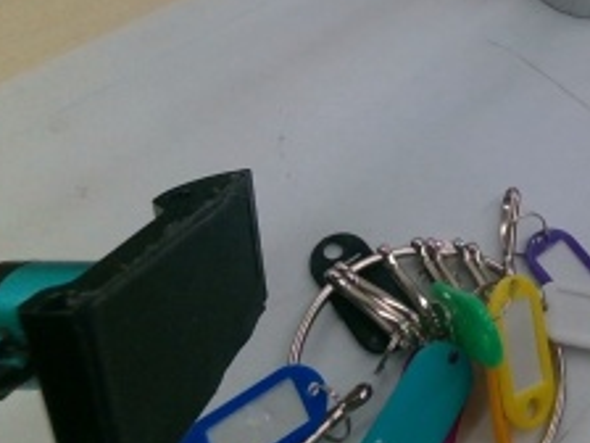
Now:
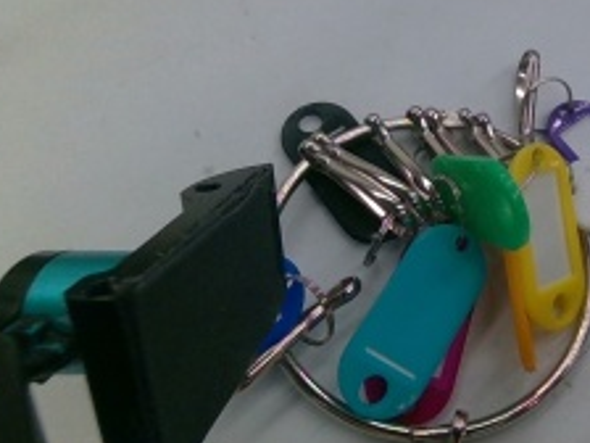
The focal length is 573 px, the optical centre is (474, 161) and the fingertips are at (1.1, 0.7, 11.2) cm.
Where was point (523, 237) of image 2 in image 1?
[498, 358]
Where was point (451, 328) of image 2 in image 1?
[444, 428]
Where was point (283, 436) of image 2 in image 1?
out of view
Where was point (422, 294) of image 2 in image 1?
[422, 399]
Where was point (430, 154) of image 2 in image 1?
[429, 278]
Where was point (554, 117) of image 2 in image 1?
[532, 243]
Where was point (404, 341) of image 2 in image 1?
[406, 439]
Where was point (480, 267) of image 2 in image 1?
[468, 376]
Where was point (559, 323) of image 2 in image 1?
[532, 422]
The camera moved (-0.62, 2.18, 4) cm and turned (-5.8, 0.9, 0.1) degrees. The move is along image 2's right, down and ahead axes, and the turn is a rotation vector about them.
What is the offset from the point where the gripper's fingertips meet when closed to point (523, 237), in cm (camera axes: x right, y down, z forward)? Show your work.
Match in image 1: (498, 358)
Lens distortion: small
Corrected for the turn = (498, 358) rotated by (5.8, -0.9, -0.1) degrees = (489, 295)
Shift in y = 295 − 237 = 58 px
Pixels from centre = 295 − 161 = 134 px
Depth = (focal length × move down − pixels from centre × move ahead) ÷ shift = (573 × 2.18 − 134 × 4) ÷ 58 = (1249.14 − 536) ÷ 58 = 713.14 ÷ 58 = 12.3 cm
Right of the camera = (x − centre x) × depth ÷ focal length = (523 − 474) × 12.3 ÷ 573 = 1.1 cm
Down from the camera = (y − centre y) × depth ÷ focal length = (237 − 161) × 12.3 ÷ 573 = 1.6 cm
Offset = (right, down, depth) − fingertips = (1.1, 1.6, 12.3) − (1.1, 0.7, 11.2) = (0.0, 0.9, 1.1) cm
Is that point where the fingertips would close? maybe
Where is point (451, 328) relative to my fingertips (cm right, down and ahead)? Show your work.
Match in image 1: (444, 428)
Lens distortion: small
Corrected for the turn = (444, 428) rotated by (5.8, -0.9, -0.1) degrees = (437, 361)
Shift in y = 361 − 328 = 33 px
Pixels from centre = 361 − 161 = 200 px
Depth = (focal length × move down − pixels from centre × move ahead) ÷ shift = (573 × 2.18 − 200 × 4) ÷ 33 = (1249.14 − 800) ÷ 33 = 449.14 ÷ 33 = 13.6 cm
Right of the camera = (x − centre x) × depth ÷ focal length = (451 − 474) × 13.6 ÷ 573 = -0.5 cm
Down from the camera = (y − centre y) × depth ÷ focal length = (328 − 161) × 13.6 ÷ 573 = 4.0 cm
Offset = (right, down, depth) − fingertips = (-0.5, 4.0, 13.6) − (1.1, 0.7, 11.2) = (-1.6, 3.3, 2.4) cm
Is that point where the fingertips would close? no
